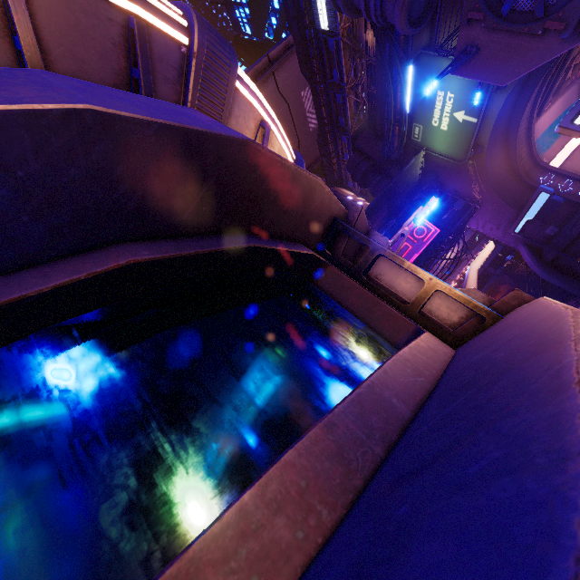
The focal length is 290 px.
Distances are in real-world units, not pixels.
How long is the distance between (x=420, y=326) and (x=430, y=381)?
106cm

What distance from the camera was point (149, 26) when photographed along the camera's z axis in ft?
7.83

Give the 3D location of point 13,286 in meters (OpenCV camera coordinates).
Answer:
(-1.04, -0.01, 1.09)

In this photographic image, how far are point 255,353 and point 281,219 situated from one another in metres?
1.17

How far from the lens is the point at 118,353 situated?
116cm

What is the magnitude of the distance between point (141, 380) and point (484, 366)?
125cm

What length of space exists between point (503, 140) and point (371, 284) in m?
28.7

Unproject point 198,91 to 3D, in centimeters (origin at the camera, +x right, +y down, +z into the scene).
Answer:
(-86, -188, 275)

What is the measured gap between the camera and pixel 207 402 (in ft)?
3.53

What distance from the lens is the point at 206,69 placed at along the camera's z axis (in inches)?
108

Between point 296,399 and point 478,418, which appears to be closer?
point 478,418

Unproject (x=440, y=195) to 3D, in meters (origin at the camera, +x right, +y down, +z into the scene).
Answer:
(14.79, -9.28, 28.42)

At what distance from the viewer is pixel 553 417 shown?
0.51 metres

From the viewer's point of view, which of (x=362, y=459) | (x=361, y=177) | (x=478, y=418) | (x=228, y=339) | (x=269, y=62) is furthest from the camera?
(x=361, y=177)

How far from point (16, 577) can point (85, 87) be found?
185 centimetres

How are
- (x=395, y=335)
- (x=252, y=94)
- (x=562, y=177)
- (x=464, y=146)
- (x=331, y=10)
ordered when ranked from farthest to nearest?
(x=331, y=10), (x=562, y=177), (x=464, y=146), (x=252, y=94), (x=395, y=335)

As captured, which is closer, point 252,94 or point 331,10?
point 252,94

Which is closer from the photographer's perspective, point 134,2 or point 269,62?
point 134,2

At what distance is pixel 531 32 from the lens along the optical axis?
10.9 metres

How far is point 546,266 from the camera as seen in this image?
2494 centimetres

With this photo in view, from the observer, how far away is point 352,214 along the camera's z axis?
118 inches

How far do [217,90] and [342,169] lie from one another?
6759cm

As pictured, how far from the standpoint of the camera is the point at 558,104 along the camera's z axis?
2536 cm
